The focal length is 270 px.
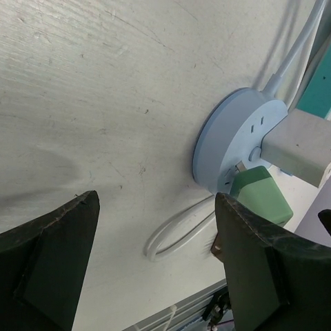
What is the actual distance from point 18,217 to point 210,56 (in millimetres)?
157

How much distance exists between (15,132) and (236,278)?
0.115 metres

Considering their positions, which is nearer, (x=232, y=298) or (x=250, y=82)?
(x=232, y=298)

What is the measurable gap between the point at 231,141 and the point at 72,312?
0.149 m

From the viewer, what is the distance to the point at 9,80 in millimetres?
113

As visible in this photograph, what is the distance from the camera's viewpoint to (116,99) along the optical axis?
6.00 inches

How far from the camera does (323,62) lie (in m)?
0.265

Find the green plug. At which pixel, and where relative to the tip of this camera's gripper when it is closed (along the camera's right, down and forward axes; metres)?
(260, 196), offset (0.074, 0.005, 0.046)

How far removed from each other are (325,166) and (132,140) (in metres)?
0.145

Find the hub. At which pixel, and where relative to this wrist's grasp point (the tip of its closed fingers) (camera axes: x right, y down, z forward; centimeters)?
[230,132], offset (5.4, -4.3, 5.5)

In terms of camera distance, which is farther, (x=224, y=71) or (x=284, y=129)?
(x=284, y=129)

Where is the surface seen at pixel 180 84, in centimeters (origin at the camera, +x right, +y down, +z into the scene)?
(1.0, -5.3, 18.1)

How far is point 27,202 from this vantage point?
0.480 feet

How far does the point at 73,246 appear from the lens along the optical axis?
0.110m

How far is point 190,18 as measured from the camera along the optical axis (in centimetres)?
15.9

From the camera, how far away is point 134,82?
0.508 ft

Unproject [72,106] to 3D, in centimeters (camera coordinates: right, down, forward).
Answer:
(-4.7, -3.0, 13.7)

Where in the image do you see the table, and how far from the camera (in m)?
[178, 235], 0.284 m

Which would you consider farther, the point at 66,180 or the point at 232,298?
the point at 66,180

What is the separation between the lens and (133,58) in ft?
0.483
